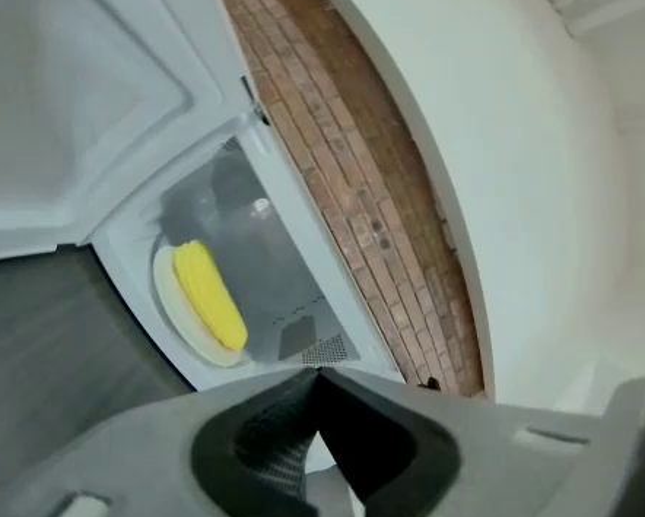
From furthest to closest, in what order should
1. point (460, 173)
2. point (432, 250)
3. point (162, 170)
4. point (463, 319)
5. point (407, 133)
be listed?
point (463, 319) > point (432, 250) > point (407, 133) > point (460, 173) > point (162, 170)

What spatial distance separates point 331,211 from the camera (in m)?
0.695

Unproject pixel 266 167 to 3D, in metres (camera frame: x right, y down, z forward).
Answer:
(-0.051, -0.084, 0.191)

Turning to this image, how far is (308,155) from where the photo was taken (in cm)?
64.9

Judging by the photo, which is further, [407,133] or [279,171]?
[407,133]

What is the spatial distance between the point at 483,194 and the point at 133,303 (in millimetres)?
866

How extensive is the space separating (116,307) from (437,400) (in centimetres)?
31.2

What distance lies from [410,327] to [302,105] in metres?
0.890

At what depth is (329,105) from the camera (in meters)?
0.620

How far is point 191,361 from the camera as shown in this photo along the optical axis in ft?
0.758

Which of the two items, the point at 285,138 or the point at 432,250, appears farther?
the point at 432,250

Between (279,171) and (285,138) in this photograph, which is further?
(285,138)

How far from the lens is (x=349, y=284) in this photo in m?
0.223

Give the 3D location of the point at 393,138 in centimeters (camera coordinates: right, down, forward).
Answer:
(23.3, -39.8, 66.0)

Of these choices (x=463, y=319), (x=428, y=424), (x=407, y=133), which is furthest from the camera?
(x=463, y=319)

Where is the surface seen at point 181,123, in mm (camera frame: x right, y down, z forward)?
(-108, -105, 138)

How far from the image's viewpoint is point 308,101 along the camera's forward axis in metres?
0.611

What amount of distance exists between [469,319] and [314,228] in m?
0.974

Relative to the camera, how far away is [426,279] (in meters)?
0.787

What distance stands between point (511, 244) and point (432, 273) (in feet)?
1.026

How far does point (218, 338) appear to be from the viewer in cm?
27.2

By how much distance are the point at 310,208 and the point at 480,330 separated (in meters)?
0.963

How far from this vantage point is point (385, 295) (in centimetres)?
78.3
